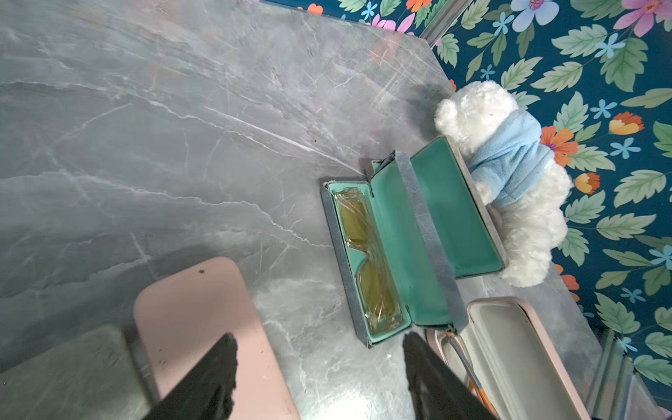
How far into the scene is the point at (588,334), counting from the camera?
43.8cm.
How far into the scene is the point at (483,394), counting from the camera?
24.8cm.
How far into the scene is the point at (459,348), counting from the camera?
26.0cm.
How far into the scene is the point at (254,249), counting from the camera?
22.2cm.
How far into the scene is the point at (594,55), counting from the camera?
42.2cm.
